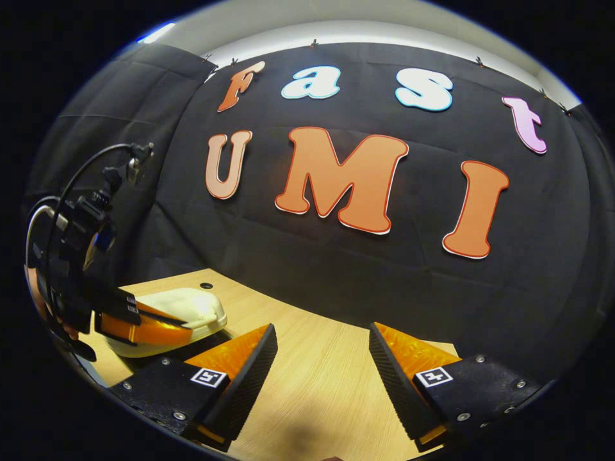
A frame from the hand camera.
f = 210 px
<question>Between pixel (461, 150) and pixel (266, 340), which is further from where the shot was taken?</question>
<answer>Comparing pixel (461, 150) and pixel (266, 340), the more distant object is pixel (461, 150).</answer>
<question>What depth does the camera see pixel (485, 221) at?</question>
<answer>Pixel (485, 221) appears at a camera distance of 42.5 cm.</answer>
<question>Give the depth of pixel (379, 355) relative to the camera.</question>
<answer>Pixel (379, 355) sits 10.5 cm from the camera.</answer>
<question>From the camera, how far is pixel (159, 128)?</question>
<answer>The depth of pixel (159, 128) is 76.2 cm.</answer>
<question>Find the real distance, not the image one, between pixel (266, 340) and pixel (328, 283).</question>
<answer>The 3D distance between pixel (266, 340) and pixel (328, 283) comes to 54.3 cm.</answer>
